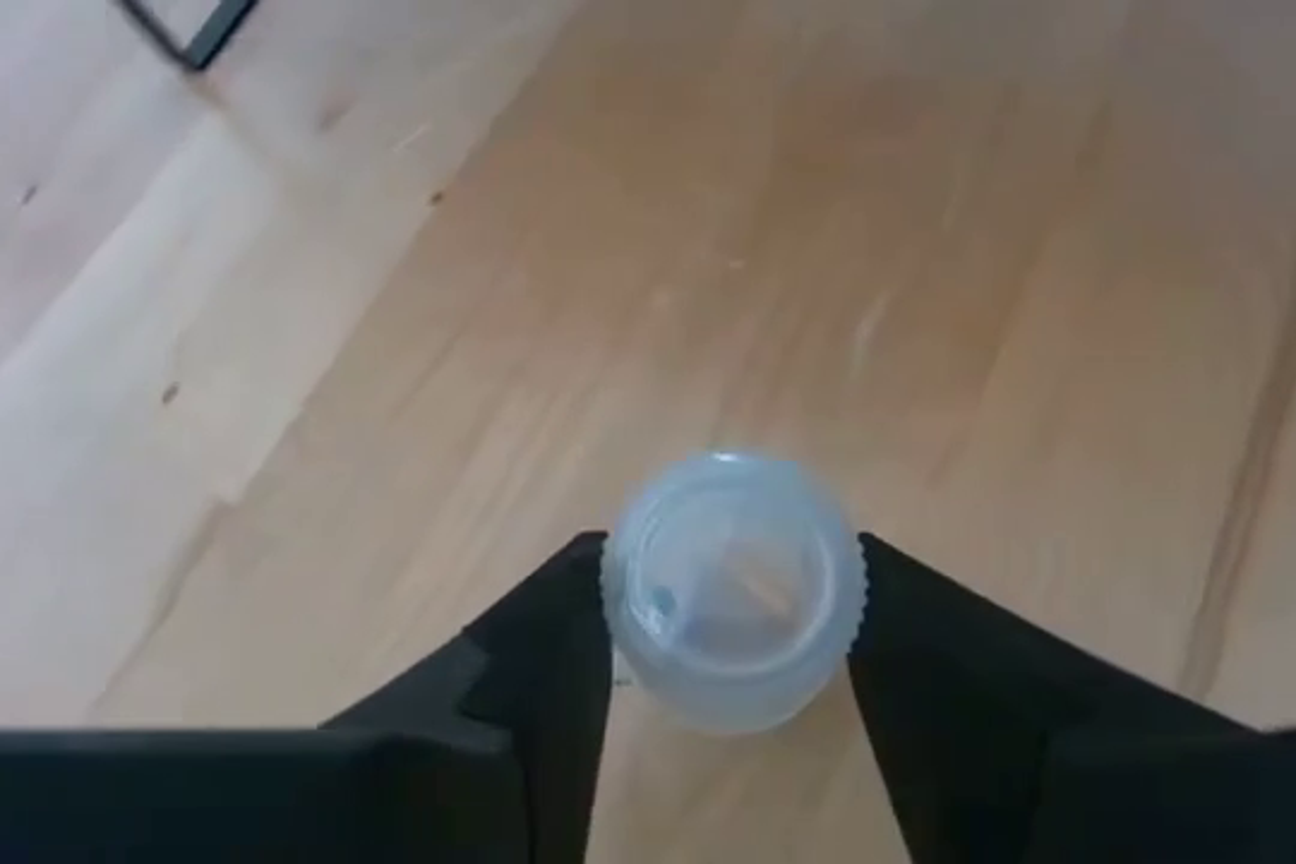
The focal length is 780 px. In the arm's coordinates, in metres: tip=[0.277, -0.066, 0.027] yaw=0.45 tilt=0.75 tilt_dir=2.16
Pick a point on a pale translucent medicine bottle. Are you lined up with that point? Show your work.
Pale translucent medicine bottle: pixel (733, 589)
Spot straight below the gripper: (721, 575)
Gap right in the image ≈ 0.002 m
Gap up in the image ≈ -0.004 m
Image right, in the arm's axes = (cos(yaw), sin(yaw)) = (cos(0.45), sin(0.45)) = (0.900, 0.435)
Image up, in the arm's axes = (-sin(yaw), cos(yaw)) = (-0.435, 0.900)
Move = gap right × image right + gap up × image up = 0.002 × (0.900, 0.435) + (-0.004) × (-0.435, 0.900) = (0.004, -0.003) m
Goal = tip + move = (0.277, -0.066) + (0.004, -0.003) = (0.281, -0.069) m
Distance to move = √(0.004² + (-0.003)²) = 0.005 m
Lined up (within 0.02 m)? 0.005 < 0.02, so yes
